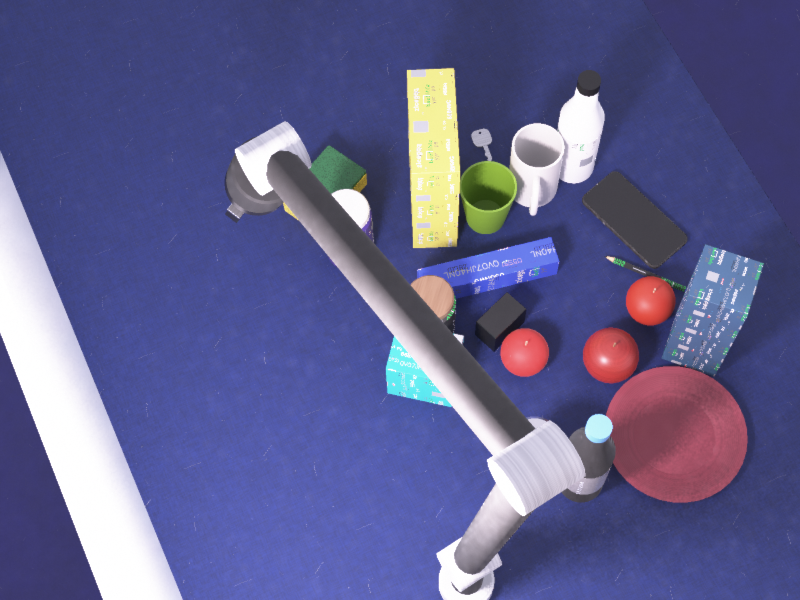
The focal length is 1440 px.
<question>How far is the bottle near x=581, y=129 from me, looking through this camera?</question>
<answer>6.3 ft</answer>
<question>Report the depth value at point x=720, y=254.</question>
<answer>5.8 ft</answer>
<question>Work out how far the box near x=497, y=268 is from the camera's viewpoint.</question>
<answer>6.4 ft</answer>
<question>How distant is the phone near x=634, y=219 from point x=698, y=215?</question>
<answer>0.3 ft</answer>
<question>I'm wondering how far the bottle near x=581, y=129 is from the plate near x=677, y=434.</question>
<answer>1.4 ft</answer>
<question>Q: distance between point x=689, y=452 and the box near x=497, y=268?</question>
<answer>1.2 ft</answer>
